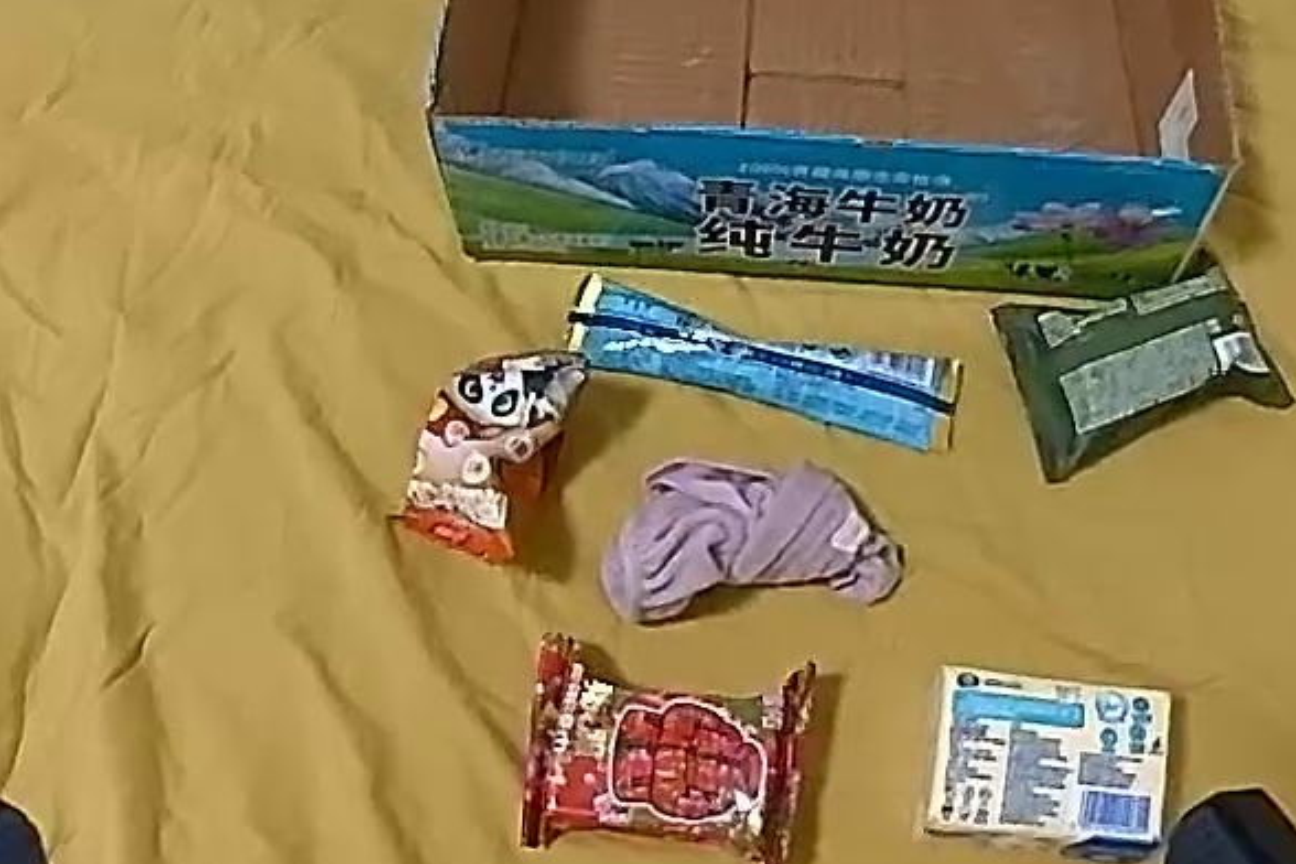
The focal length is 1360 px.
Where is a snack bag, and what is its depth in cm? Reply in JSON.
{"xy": [488, 430], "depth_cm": 48.4}
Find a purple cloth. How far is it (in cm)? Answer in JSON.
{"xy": [708, 521], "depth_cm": 47.1}
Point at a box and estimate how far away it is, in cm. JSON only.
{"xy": [893, 23], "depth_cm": 60.2}
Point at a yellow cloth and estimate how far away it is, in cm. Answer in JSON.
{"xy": [47, 292], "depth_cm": 55.7}
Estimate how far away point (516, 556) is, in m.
0.50
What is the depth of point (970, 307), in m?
0.53
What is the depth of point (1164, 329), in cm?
49.3
